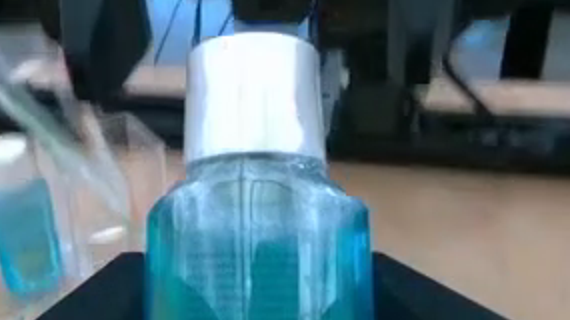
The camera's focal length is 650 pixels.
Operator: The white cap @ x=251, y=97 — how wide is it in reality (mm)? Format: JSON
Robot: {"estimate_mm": 22}
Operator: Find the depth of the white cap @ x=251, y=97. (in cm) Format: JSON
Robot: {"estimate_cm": 9.8}
